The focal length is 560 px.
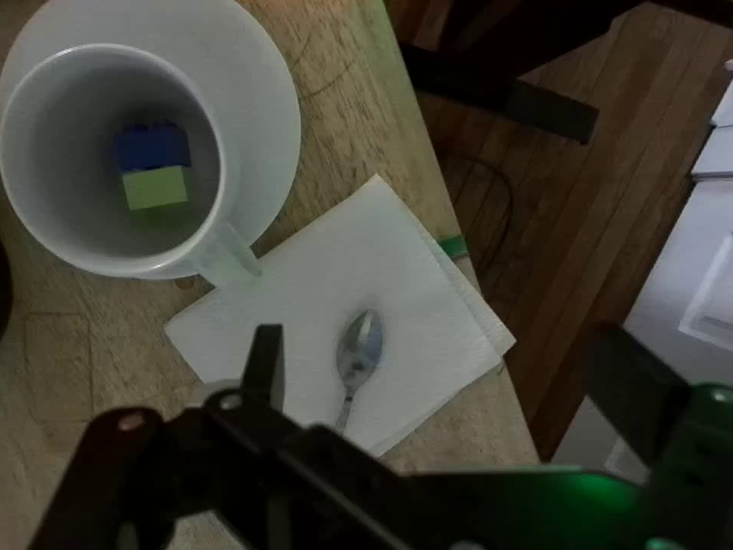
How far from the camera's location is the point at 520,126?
1.24 meters

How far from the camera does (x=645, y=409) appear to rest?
134 mm

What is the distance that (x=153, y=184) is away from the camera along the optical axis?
0.29 metres

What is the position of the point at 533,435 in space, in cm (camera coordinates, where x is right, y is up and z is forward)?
(39.4, -38.0, 135.7)

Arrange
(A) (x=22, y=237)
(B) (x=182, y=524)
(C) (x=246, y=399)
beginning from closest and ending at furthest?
1. (C) (x=246, y=399)
2. (A) (x=22, y=237)
3. (B) (x=182, y=524)

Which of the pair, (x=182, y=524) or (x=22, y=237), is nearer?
(x=22, y=237)

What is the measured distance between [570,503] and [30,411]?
0.36 metres

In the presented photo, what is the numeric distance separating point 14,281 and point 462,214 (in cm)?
102.9

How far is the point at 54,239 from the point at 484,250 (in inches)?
44.03

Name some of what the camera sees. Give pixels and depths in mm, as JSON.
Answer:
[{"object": "napkin", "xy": [325, 305], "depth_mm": 354}, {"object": "blue block", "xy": [152, 147], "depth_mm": 289}, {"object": "spoon", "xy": [362, 348], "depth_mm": 345}, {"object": "white saucer", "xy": [265, 115], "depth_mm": 322}, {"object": "white cup", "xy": [55, 179], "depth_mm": 249}, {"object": "yellow-green block", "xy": [156, 187], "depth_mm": 292}]

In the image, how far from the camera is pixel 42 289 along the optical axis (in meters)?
0.34

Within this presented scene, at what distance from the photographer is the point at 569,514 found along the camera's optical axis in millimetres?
88

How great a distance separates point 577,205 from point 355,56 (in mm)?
1048

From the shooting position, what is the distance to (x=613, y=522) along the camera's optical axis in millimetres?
86

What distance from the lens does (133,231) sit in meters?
0.29

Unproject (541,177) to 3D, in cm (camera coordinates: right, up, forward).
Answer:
(38.2, 21.3, 125.7)

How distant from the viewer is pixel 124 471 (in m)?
0.09

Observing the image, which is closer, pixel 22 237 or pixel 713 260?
pixel 22 237
